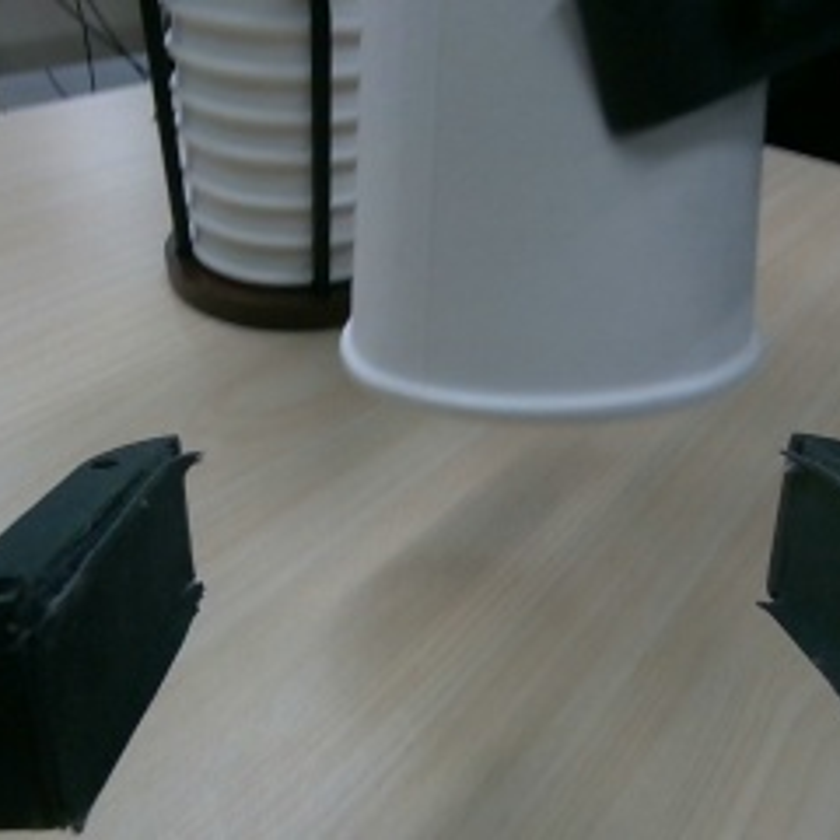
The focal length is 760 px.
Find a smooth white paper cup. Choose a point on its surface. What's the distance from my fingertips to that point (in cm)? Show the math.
Where the fingertips would meet: pixel (488, 471), depth ≈ 11.4 cm
Smooth white paper cup: pixel (561, 236), depth ≈ 12.1 cm
Forward = object depth - fingertip depth = 12.1 - 11.4 = 0.7 cm
Right of the fingertips ≈ 1.2 cm
Down from the fingertips ≈ -3.7 cm
Straight-line distance = √(forward² + right² + down²) = √(0.7² + 1.2² + (-3.7)²) = 4.0 cm
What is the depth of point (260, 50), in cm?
23.6
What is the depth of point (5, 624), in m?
0.06
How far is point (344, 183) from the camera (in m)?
0.27
